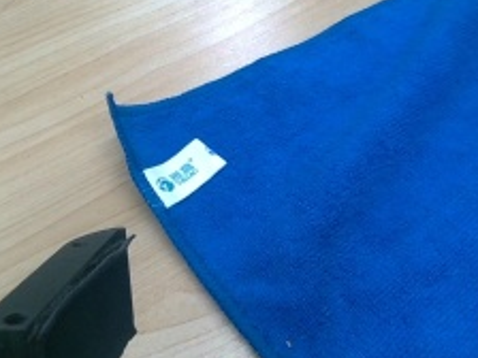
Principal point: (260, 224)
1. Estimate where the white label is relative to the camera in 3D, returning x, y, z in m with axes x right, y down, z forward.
(-0.035, -0.022, 0.204)
